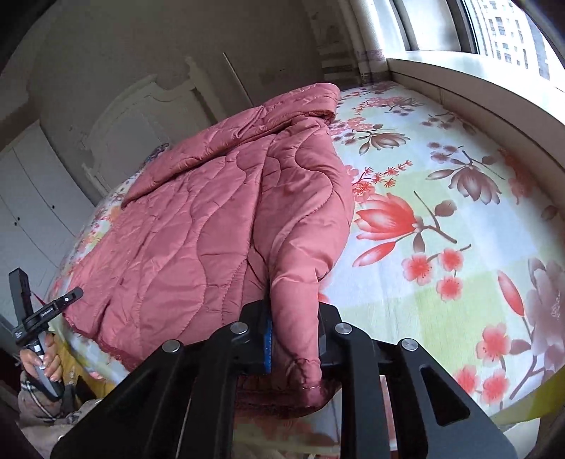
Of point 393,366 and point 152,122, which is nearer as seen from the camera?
point 393,366

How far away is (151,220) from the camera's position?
271 mm

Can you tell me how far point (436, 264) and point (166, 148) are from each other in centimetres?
139.5

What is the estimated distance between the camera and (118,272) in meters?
0.212

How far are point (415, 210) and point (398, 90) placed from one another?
363mm

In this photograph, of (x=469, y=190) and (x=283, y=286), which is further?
(x=469, y=190)

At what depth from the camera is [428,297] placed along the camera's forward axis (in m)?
0.102

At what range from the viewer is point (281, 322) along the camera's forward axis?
81mm

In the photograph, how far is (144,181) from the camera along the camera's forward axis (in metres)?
0.425

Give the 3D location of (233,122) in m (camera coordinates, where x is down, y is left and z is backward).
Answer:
(-0.206, 0.094, -0.363)

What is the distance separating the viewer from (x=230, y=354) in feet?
0.205

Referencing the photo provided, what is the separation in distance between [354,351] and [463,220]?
0.434 feet

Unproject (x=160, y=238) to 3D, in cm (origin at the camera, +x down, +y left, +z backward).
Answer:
(0.6, 13.7, -21.3)

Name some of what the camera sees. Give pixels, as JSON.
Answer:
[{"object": "window sill", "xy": [477, 92]}]

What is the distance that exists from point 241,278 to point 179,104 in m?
1.385

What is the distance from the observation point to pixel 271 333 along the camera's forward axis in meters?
0.081

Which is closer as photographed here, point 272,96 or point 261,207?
point 261,207

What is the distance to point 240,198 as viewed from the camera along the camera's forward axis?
0.202m
